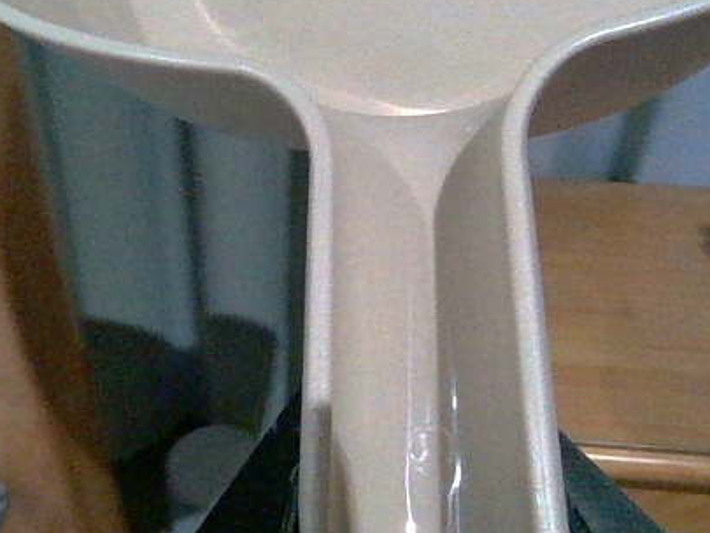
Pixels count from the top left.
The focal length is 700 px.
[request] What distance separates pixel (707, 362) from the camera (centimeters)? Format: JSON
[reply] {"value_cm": 54.7}
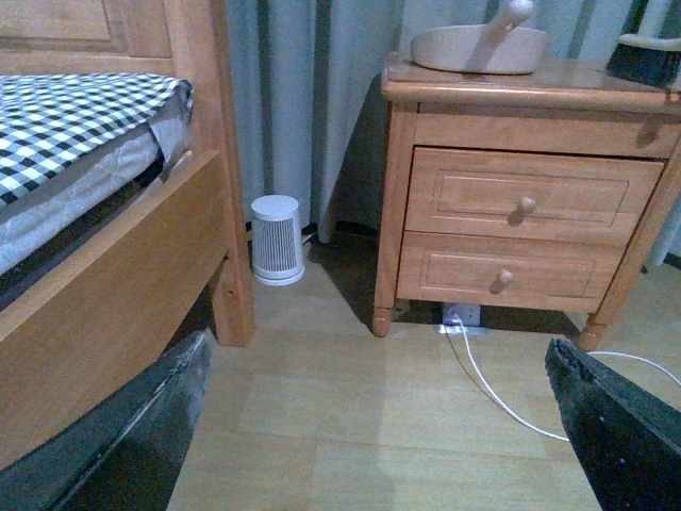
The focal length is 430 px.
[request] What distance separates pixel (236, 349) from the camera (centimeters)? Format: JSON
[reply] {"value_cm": 86.3}
